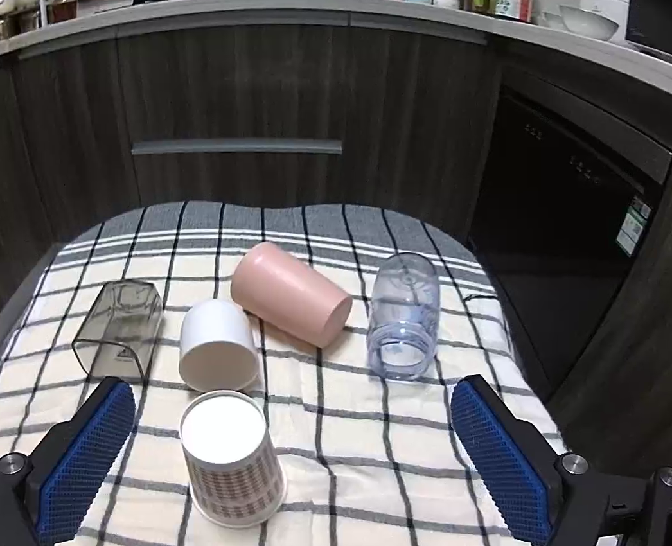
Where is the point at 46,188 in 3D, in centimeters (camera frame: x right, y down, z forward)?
(-93.3, -27.7, 101.5)

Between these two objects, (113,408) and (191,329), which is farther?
(191,329)

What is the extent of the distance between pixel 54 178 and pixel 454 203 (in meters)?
1.252

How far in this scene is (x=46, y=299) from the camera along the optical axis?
39.6 centimetres

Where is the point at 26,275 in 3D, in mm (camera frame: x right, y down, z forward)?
(-986, 13, 988)

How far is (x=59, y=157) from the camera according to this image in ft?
3.139

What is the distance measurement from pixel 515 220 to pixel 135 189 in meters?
1.048

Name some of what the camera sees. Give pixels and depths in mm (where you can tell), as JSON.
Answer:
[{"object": "checked paper cup", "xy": [232, 463], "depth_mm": 192}, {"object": "smoky square cup", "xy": [120, 331]}, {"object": "clear bottle-like cup", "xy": [403, 318]}, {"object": "plaid cloth", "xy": [351, 534], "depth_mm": 243}, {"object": "pink cup", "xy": [290, 293], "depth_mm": 368}, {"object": "white cup", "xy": [218, 345], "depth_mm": 301}]

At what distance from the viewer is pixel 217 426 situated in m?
0.210

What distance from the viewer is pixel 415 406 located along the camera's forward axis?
340 mm

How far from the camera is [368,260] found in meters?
0.512

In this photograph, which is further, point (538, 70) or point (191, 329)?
point (538, 70)

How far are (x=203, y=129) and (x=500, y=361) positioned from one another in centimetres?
91.2

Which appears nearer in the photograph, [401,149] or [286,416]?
[286,416]

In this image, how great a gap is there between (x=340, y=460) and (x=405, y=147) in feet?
2.973

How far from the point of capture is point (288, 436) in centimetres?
30.6

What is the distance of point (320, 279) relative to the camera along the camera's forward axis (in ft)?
1.247

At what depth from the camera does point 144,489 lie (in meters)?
0.247
